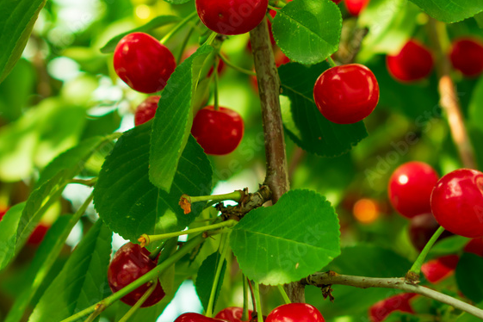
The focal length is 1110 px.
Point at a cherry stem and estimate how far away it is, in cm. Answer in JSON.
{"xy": [184, 232], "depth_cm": 30.1}
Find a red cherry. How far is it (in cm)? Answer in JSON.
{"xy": [467, 203], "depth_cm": 30.9}
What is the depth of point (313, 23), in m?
0.300
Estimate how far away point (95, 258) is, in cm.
34.9
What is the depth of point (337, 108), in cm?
32.1
